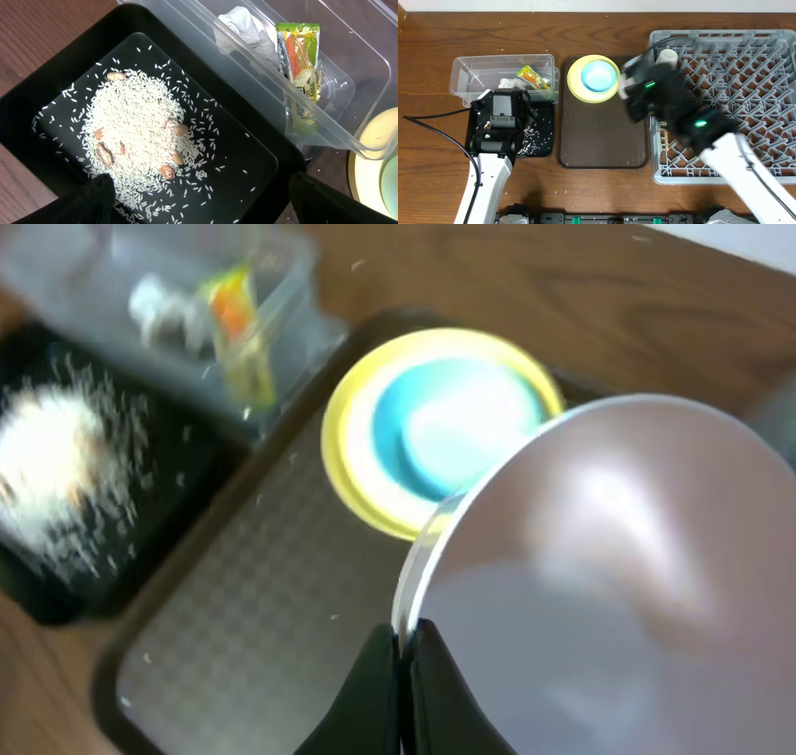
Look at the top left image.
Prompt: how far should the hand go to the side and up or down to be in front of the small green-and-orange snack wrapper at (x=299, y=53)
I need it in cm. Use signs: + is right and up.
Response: +12.1, +2.9

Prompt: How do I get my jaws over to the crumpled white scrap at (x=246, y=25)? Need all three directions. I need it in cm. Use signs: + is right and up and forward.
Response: +5.4, +6.1, +18.4

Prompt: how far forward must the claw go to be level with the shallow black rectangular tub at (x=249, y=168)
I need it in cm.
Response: 11.7

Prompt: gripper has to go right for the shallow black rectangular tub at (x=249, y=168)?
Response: Yes.

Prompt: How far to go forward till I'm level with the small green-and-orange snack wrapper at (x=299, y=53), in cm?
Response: 18.2

